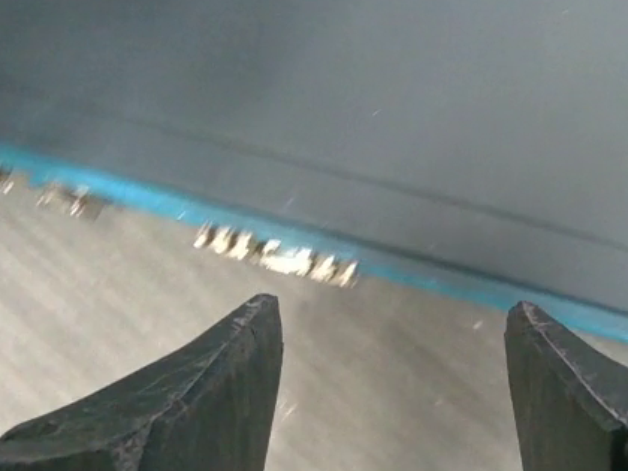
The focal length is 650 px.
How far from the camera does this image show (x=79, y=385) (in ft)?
0.68

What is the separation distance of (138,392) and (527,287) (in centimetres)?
9.5

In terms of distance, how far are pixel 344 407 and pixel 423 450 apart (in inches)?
1.05

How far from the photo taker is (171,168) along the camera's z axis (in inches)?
6.70

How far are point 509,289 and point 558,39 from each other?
6.6 centimetres

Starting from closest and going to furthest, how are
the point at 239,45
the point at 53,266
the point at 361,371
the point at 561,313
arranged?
the point at 561,313, the point at 239,45, the point at 361,371, the point at 53,266

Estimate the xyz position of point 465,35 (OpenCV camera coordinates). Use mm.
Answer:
(40, -52, 164)

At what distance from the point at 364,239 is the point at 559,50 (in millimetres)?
70

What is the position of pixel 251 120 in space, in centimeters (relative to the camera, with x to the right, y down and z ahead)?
(-1.5, -2.9, 16.9)

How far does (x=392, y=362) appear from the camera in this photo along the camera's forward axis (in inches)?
7.65

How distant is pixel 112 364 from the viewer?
0.21m

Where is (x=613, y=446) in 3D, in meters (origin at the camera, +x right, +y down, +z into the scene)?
(0.034, 0.024, 0.069)

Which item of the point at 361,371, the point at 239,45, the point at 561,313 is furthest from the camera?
the point at 361,371

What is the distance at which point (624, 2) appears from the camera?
0.16 metres

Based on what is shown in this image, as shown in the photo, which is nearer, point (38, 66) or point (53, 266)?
point (38, 66)

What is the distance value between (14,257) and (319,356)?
0.10 meters

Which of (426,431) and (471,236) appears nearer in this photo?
(471,236)

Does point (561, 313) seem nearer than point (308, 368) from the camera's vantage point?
Yes

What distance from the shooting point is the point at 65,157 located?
0.17m

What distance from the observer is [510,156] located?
157mm

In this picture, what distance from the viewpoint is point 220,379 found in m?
0.10

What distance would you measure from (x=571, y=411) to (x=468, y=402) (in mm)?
106

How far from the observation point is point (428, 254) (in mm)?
156
